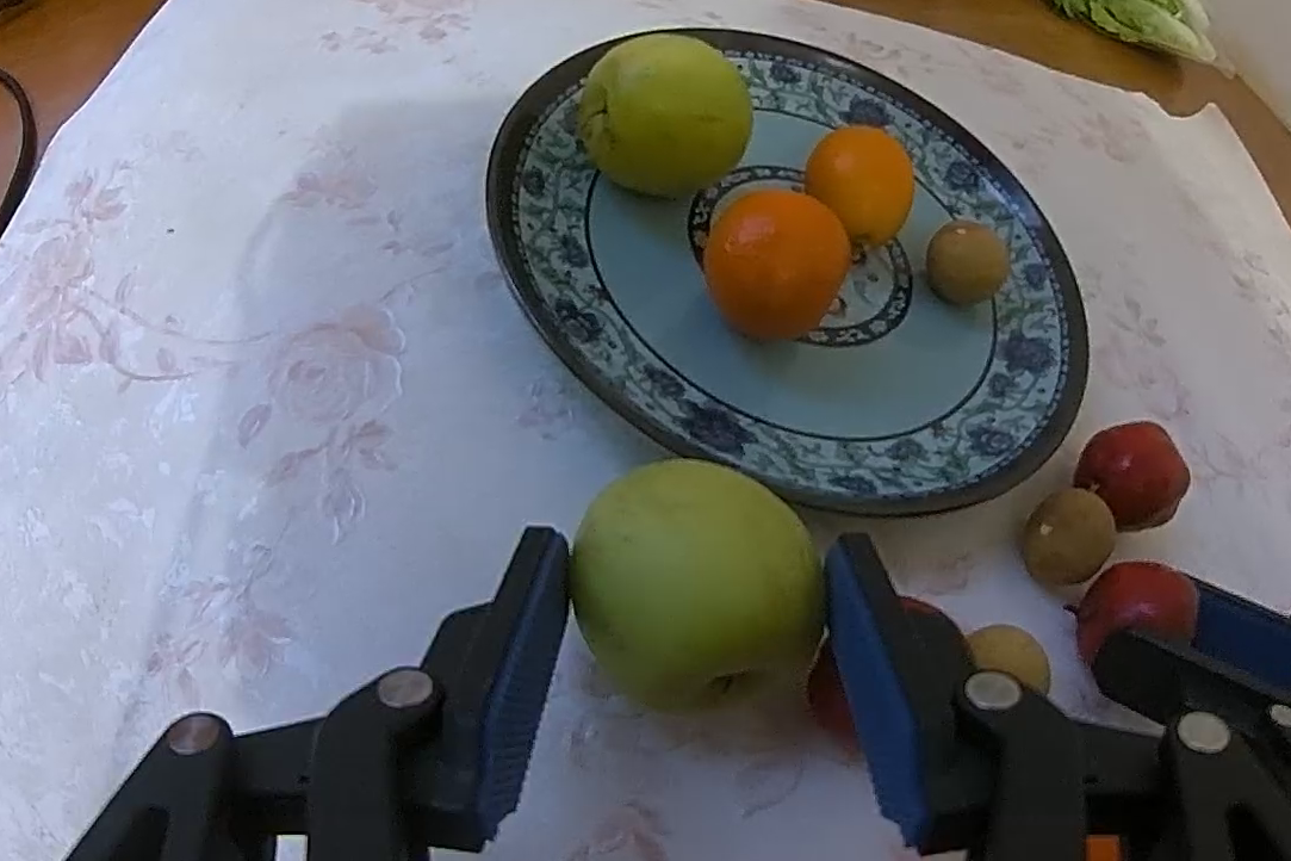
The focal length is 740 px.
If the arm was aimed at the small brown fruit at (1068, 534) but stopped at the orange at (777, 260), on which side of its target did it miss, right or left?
Left.

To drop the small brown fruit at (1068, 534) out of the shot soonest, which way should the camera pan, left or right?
Left.

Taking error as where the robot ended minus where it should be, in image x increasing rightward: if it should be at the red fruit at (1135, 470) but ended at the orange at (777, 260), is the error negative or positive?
Negative.

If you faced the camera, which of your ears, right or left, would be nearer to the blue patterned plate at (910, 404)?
Left.

